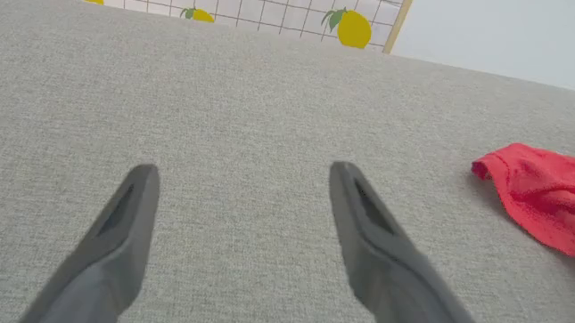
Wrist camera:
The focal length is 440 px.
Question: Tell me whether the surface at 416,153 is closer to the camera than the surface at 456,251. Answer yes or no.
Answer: no

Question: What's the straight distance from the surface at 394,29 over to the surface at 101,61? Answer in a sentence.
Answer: A string stretched from the surface at 394,29 to the surface at 101,61 would measure 815 mm.

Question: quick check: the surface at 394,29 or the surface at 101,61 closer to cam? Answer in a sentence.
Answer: Out of the surface at 394,29 and the surface at 101,61, closest to the camera is the surface at 101,61.

